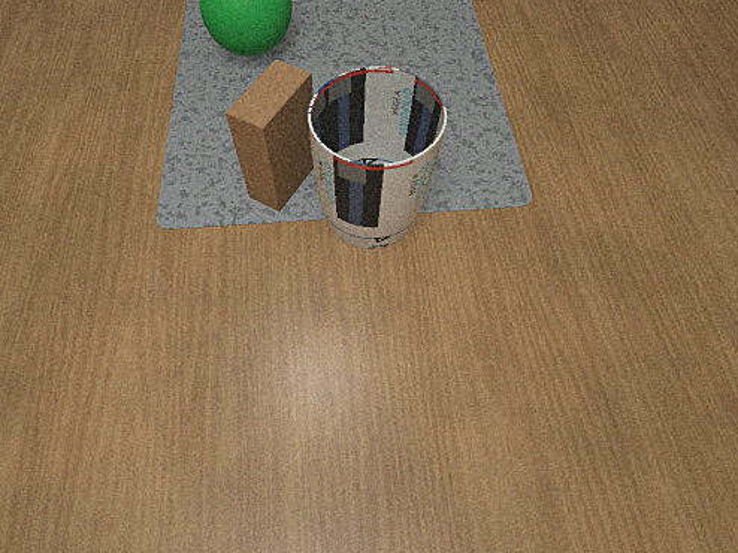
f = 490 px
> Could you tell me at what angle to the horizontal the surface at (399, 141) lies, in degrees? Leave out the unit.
86
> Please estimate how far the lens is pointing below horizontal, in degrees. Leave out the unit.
61
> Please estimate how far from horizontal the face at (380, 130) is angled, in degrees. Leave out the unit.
87
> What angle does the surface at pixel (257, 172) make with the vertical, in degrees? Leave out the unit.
0
